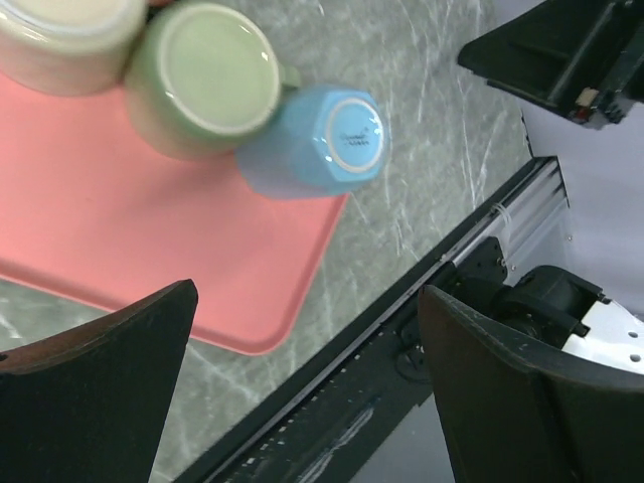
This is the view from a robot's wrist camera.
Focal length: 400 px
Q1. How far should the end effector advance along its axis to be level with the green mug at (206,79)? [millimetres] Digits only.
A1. 128

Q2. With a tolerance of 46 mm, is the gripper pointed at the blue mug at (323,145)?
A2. Yes.

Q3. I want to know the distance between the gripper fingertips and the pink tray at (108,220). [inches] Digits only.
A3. 7.7

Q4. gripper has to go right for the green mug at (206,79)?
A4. No.

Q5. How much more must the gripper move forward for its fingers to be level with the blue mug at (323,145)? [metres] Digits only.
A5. 0.119

